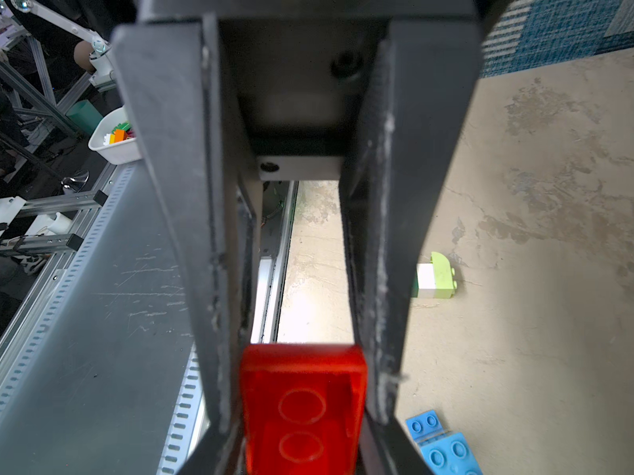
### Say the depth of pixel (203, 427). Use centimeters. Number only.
34.0

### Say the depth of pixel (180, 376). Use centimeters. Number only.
38.0

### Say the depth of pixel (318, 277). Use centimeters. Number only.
40.7

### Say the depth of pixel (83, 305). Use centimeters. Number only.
49.2

